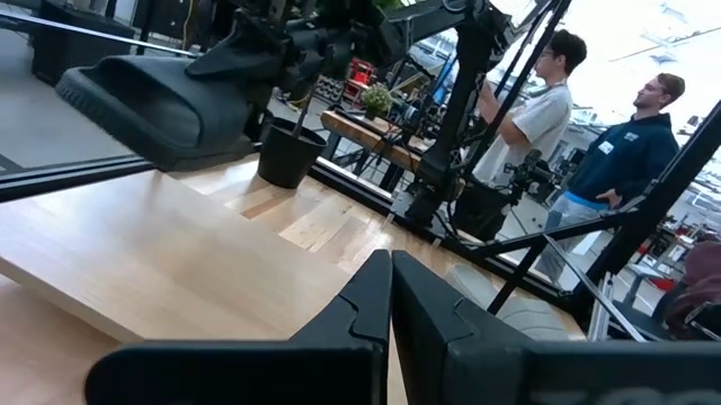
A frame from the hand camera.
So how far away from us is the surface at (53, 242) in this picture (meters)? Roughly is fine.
0.26 meters

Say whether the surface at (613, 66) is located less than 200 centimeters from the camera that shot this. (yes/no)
no

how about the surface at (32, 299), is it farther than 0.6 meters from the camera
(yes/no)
no

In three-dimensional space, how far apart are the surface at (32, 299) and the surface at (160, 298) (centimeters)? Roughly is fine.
9 centimeters

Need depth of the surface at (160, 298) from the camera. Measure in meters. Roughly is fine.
0.26 meters

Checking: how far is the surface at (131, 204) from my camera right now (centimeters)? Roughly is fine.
35 centimeters

